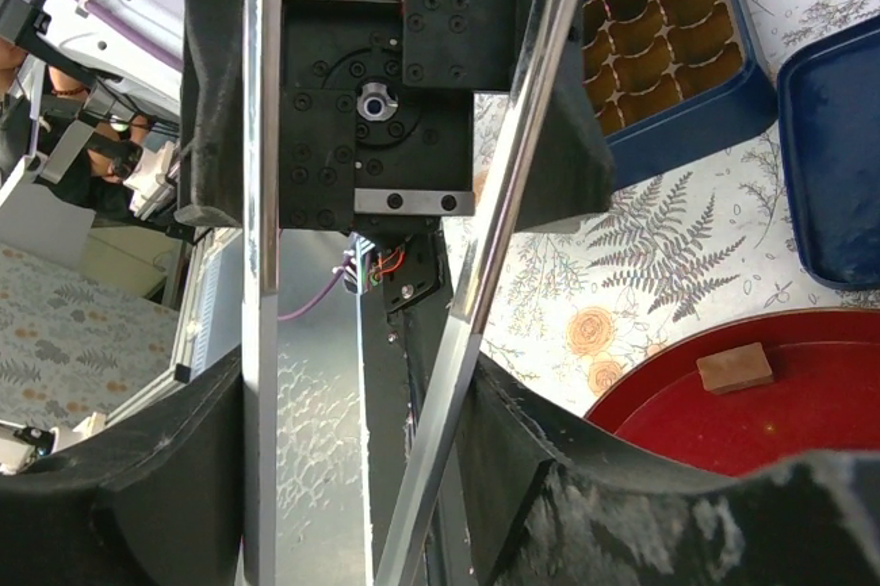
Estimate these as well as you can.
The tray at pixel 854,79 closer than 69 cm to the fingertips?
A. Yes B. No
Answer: A.
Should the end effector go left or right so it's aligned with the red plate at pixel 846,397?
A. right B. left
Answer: A.
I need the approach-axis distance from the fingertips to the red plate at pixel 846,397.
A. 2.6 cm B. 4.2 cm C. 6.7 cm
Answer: C.
